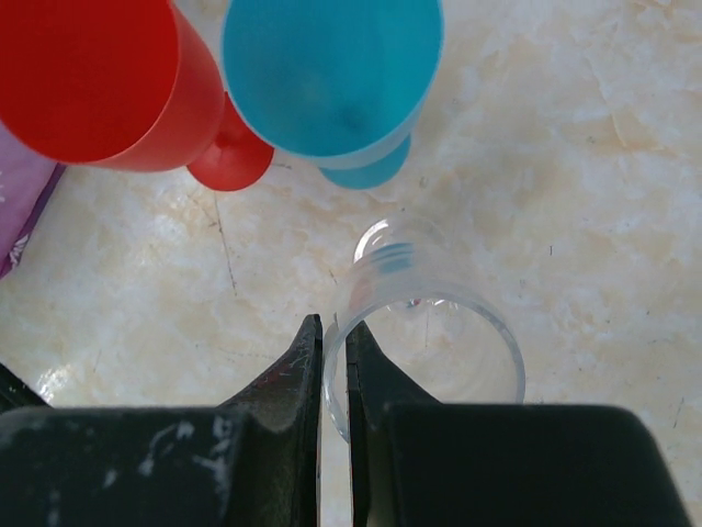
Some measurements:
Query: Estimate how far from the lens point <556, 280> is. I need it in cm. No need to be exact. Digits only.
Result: 31
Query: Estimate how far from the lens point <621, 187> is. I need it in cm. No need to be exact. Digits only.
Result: 31
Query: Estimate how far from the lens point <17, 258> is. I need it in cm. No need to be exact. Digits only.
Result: 34
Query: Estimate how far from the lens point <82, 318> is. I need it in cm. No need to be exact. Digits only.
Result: 35
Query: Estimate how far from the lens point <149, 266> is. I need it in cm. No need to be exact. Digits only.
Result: 34
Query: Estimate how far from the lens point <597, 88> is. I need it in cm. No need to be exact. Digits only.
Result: 30
